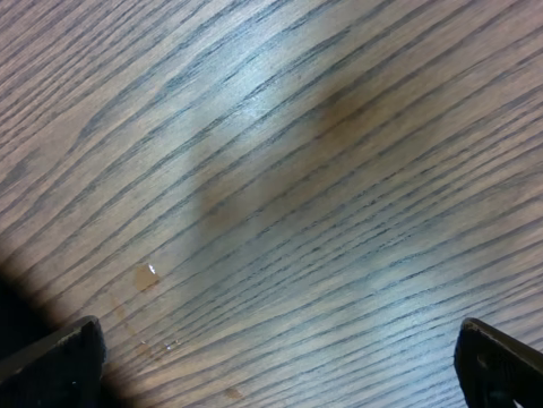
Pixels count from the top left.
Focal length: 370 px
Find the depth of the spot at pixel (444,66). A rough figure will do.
The depth is 0.14 m.

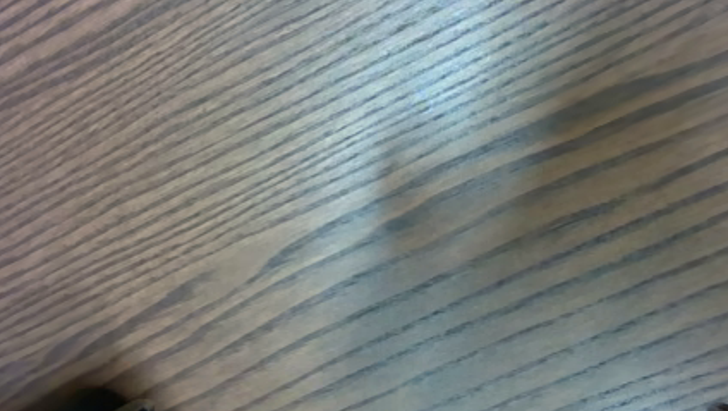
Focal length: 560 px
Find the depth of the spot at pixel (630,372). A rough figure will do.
The depth is 0.17 m.

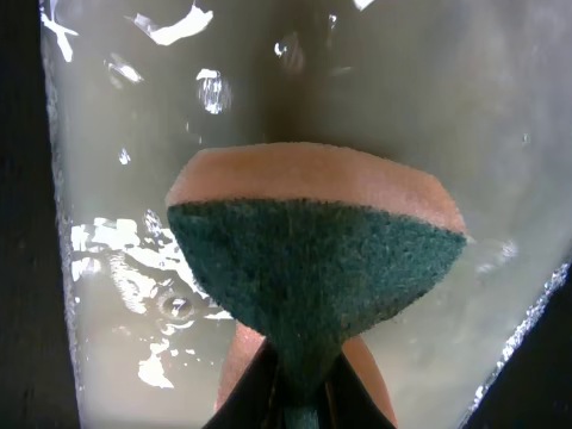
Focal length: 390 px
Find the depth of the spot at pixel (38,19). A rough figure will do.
The depth is 0.09 m.

